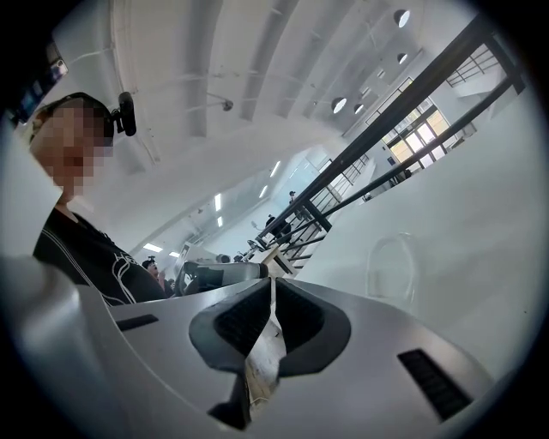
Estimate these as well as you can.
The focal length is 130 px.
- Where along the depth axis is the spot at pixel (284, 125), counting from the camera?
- around 4296 mm
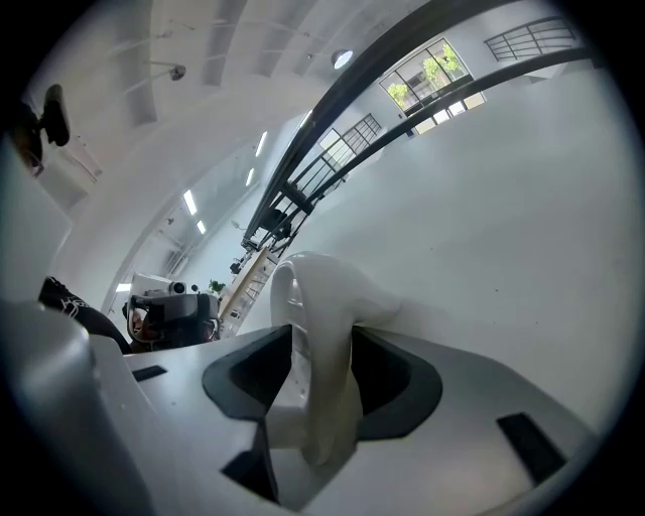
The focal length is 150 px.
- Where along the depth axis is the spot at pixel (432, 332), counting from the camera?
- around 88 mm
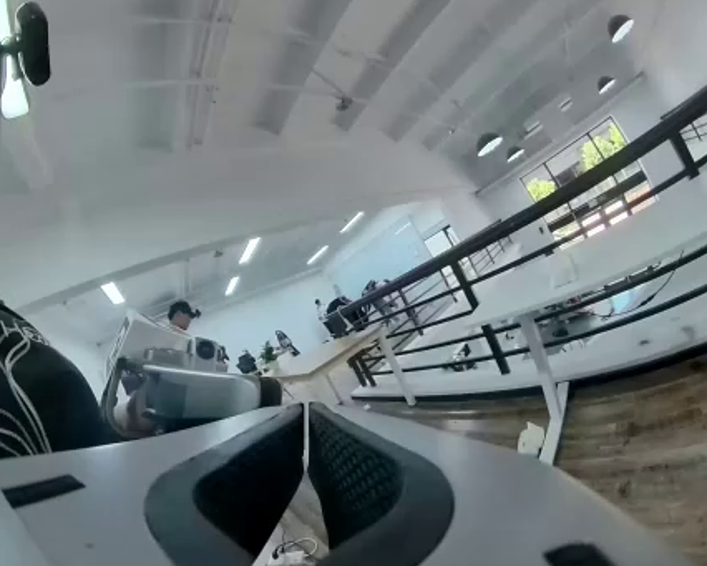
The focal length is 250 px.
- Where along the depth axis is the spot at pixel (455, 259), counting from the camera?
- around 1802 mm
